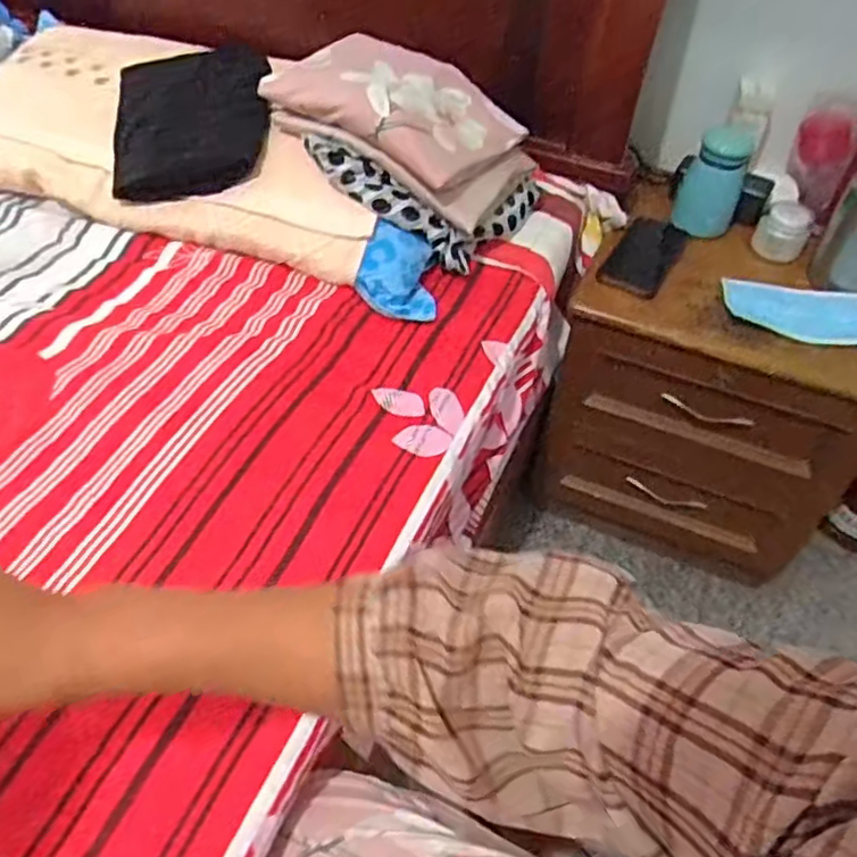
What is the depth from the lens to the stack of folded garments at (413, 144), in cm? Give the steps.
Edges: (270, 60), (507, 195)
True size parallel to the image plane ≈ 31.9 cm
Apparent size = √((507 - 270)² + (195 - 60)²) = 273 px
Focal length ≈ 720 px
Distance = focal length × true size / apparent size = 720 × 31.9 / 273 = 84.1 cm
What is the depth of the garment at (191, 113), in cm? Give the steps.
Edges: (189, 53), (189, 197)
True size parallel to the image plane ≈ 17.6 cm
Apparent size = 197 - 53 = 144 px
Distance = focal length × true size / apparent size = 720 × 17.6 / 144 = 88.0 cm
